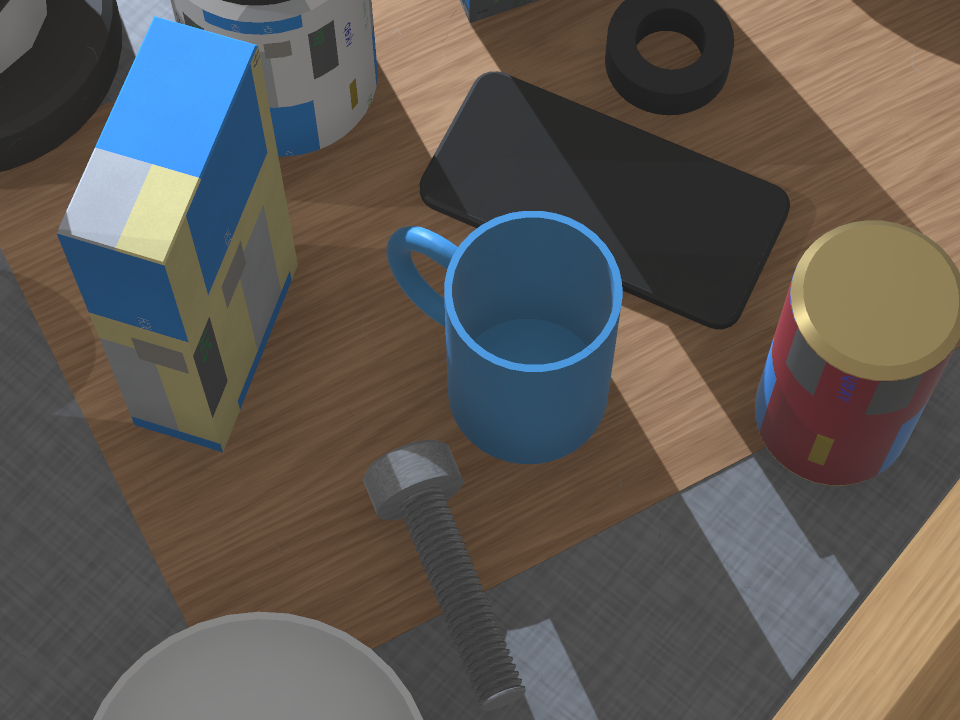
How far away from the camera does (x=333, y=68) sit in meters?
0.895

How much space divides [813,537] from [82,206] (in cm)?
33.7

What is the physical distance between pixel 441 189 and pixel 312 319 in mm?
82

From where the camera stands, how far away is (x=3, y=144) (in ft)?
3.036

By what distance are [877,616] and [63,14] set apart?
1027mm

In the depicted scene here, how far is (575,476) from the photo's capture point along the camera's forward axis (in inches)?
35.12

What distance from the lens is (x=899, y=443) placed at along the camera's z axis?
0.861 m

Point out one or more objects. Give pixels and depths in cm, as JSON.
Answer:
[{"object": "phone", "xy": [616, 186], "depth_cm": 93.7}]

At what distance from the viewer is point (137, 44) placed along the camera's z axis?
976mm

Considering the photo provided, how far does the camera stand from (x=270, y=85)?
0.889 meters

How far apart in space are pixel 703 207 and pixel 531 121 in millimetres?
87

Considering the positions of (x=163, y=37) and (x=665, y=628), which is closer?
(x=163, y=37)

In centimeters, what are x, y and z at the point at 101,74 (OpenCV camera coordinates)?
(-16.8, -12.7, 94.5)

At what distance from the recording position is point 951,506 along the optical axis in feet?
5.876

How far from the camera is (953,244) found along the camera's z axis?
0.935 metres

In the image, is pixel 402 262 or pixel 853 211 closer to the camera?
pixel 402 262

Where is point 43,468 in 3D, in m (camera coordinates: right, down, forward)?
(-0.184, 0.046, 0.894)
